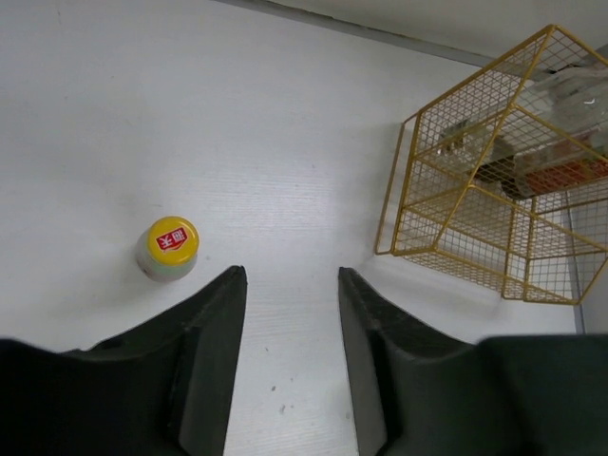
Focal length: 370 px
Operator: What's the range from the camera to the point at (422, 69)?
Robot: Maybe 600 mm.
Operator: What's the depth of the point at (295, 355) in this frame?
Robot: About 457 mm from the camera.
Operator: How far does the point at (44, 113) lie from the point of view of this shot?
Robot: Close to 384 mm.
